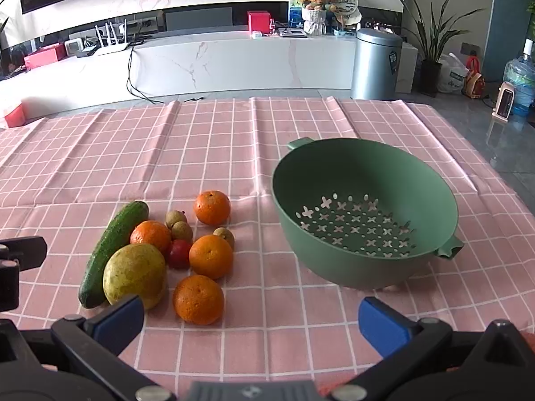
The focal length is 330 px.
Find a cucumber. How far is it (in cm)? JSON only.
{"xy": [117, 234], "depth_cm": 34.7}
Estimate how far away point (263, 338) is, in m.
0.292
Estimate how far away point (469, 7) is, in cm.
160.9
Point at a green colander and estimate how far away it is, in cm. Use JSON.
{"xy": [364, 211], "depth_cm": 41.6}
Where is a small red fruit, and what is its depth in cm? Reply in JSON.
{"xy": [179, 250], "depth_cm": 34.6}
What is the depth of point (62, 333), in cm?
7.6
